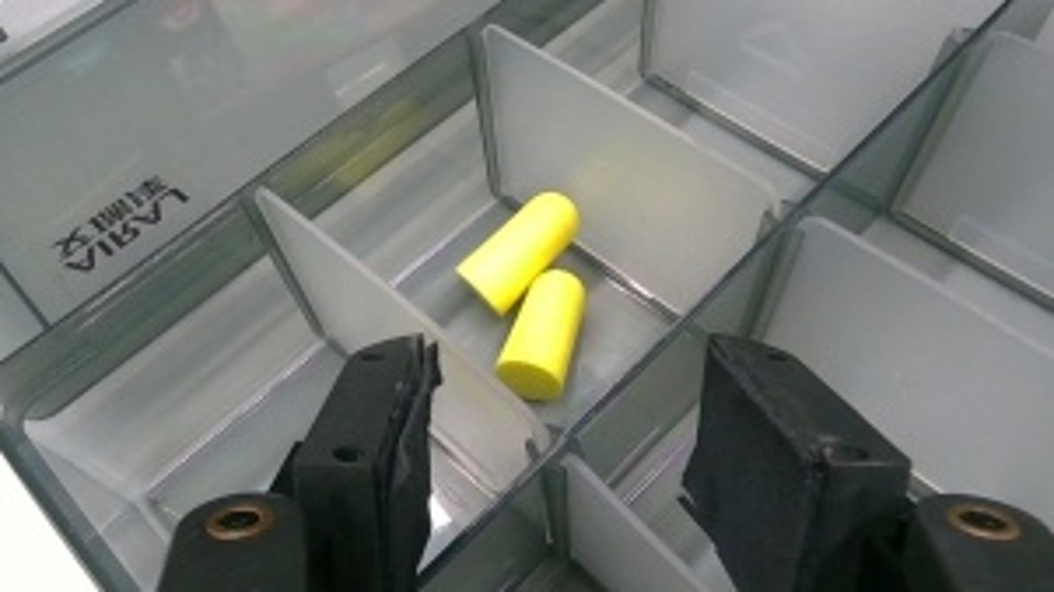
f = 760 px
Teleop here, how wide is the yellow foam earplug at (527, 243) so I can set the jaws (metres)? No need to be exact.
0.01

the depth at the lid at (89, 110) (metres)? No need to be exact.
0.19

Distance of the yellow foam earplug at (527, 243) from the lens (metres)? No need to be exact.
0.14

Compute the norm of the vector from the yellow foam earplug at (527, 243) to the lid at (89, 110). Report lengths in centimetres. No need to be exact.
13

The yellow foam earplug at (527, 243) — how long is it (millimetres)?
25

